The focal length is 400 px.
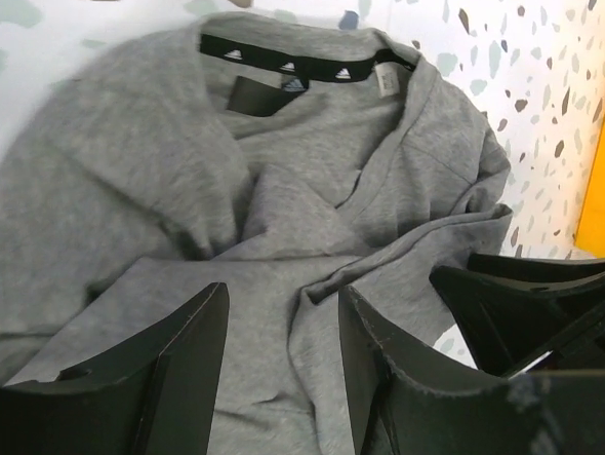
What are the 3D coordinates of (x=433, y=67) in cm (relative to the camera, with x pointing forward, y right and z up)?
(23.6, 7.8, 9.6)

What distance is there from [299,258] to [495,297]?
0.118m

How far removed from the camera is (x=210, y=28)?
0.174 meters

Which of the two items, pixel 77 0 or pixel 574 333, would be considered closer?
pixel 77 0

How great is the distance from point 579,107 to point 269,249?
1.256 feet

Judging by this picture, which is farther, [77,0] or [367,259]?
[367,259]

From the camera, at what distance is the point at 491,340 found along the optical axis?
0.780ft

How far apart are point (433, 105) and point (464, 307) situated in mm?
131

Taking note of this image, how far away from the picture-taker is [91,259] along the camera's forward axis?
0.164 m

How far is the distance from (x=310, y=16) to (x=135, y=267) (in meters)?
0.158

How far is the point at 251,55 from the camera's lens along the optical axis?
195mm

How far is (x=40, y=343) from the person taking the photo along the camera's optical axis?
159 millimetres

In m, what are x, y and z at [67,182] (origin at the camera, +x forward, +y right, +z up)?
(0.165, -0.098, 0.019)

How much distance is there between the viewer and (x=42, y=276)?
15.9cm

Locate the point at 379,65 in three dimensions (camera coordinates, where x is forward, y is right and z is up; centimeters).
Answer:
(23.8, 4.6, 9.7)

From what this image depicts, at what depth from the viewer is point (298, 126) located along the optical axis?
21.1 cm

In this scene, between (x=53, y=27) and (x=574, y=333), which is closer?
(x=53, y=27)

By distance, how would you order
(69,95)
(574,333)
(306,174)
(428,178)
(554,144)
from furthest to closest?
(554,144) > (428,178) > (306,174) > (574,333) > (69,95)

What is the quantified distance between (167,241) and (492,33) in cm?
28.3

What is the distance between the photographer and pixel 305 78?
212mm

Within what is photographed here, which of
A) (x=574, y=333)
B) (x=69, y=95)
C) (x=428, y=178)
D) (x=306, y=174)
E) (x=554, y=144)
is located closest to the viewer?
(x=69, y=95)

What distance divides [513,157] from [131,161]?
0.324m

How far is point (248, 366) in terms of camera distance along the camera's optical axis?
217mm
